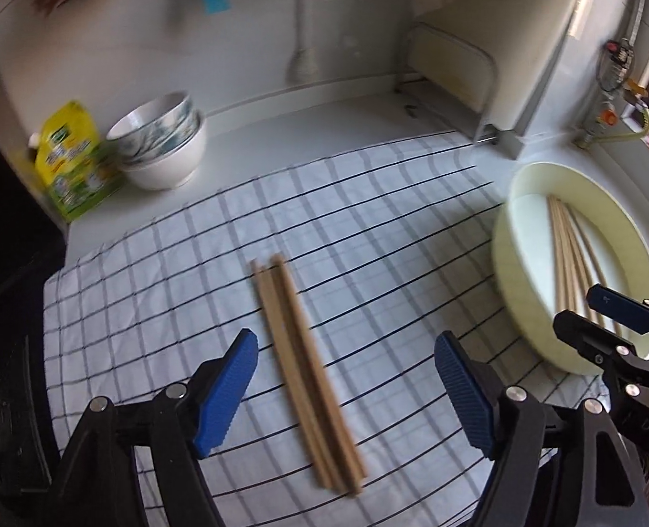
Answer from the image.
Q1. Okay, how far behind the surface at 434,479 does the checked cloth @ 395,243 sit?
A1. 12.8 cm

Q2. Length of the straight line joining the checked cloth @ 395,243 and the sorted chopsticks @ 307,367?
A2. 16.5 cm

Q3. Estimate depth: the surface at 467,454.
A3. 20.2 cm

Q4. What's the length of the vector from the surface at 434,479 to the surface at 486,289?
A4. 20.8 cm

